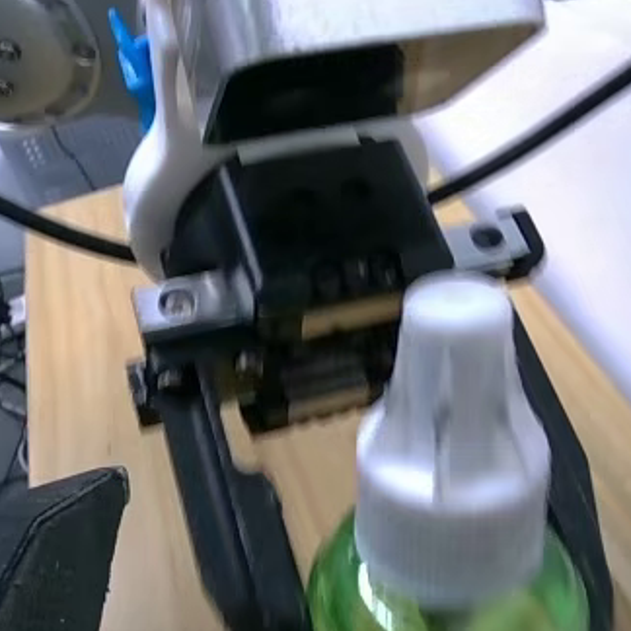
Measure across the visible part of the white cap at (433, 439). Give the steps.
True span ~ 2.5 cm
Edges: (359, 438), (546, 443)
Span in pixels = sqrt((546 - 359)**2 + (443 - 438)**2) = 187 px
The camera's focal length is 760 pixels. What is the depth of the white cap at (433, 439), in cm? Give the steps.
Distance from the camera = focal length * true span / span in pixels = 760 * 2.5 / 187 = 10.2 cm
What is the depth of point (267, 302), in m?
0.133
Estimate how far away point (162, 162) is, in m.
0.150
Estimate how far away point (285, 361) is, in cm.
14.9
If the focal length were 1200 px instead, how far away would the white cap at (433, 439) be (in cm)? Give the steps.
Distance from the camera = focal length * true span / span in pixels = 1200 * 2.5 / 187 = 16.0 cm
